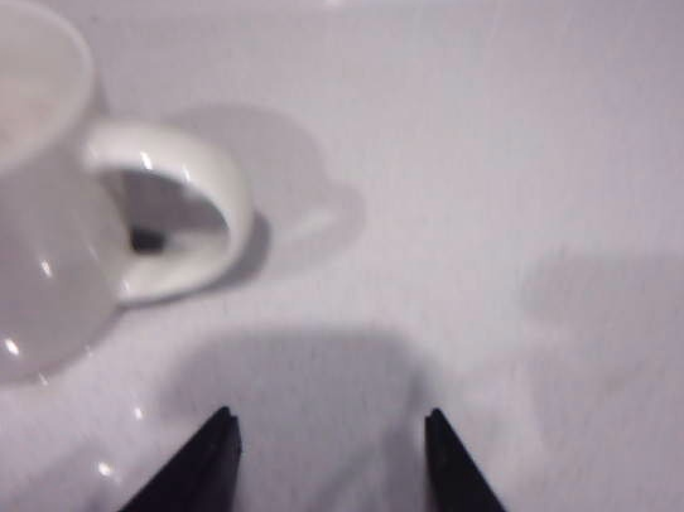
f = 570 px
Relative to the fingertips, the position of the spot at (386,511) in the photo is lower.
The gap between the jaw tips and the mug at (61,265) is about 4.6 inches.
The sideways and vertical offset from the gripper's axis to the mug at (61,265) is 3.5 inches to the left and 0.9 inches down.
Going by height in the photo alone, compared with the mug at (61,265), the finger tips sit lower.
